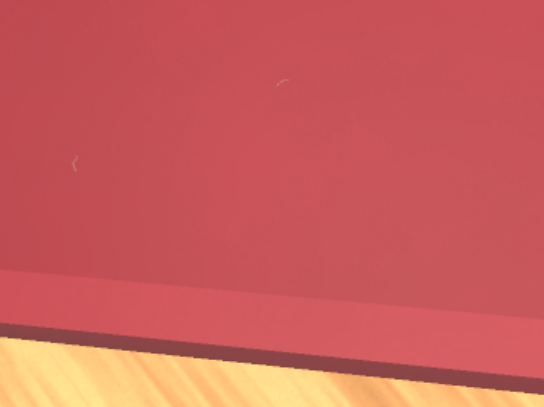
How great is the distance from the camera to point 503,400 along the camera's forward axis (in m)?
0.128

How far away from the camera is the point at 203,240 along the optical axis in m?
0.140

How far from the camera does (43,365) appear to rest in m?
0.141

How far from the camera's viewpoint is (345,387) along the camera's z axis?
13.2 centimetres

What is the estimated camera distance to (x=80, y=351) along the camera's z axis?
0.141 metres

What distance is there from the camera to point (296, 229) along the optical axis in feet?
0.454
